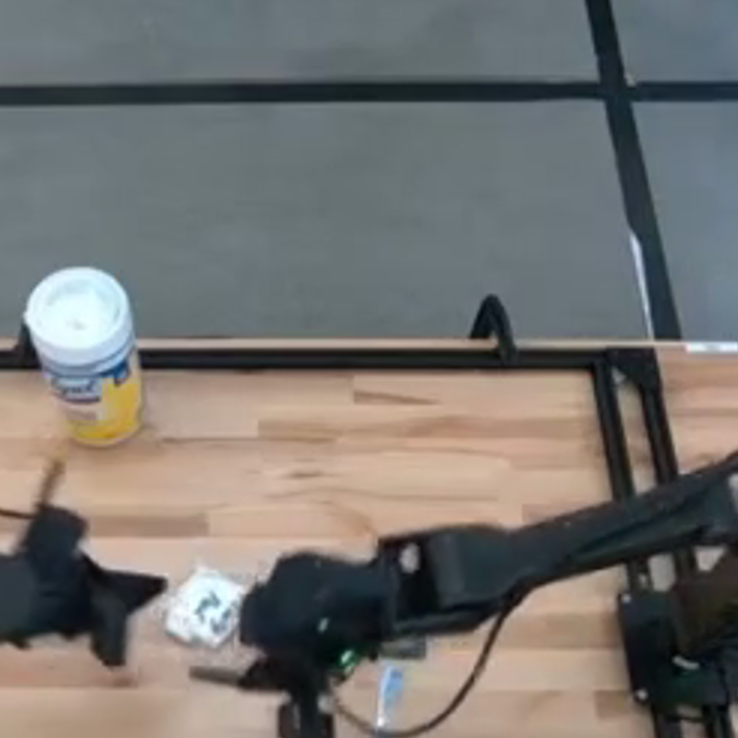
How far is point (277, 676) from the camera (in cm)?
82.8
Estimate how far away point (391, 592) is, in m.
0.730
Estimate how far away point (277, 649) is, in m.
0.762
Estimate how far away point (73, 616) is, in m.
0.809
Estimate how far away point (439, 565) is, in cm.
72.1
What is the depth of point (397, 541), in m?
0.750
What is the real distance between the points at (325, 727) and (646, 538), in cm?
29.4
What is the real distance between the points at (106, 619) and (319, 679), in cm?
20.3
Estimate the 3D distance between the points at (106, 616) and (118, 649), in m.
0.031
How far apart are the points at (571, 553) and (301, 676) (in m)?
0.255
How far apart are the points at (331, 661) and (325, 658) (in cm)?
0.6
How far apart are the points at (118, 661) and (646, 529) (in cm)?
40.8
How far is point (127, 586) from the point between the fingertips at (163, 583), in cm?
5.0
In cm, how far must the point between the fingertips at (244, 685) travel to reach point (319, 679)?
9.1
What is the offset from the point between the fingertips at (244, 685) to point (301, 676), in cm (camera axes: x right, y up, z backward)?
4.8, 2.3, 7.5
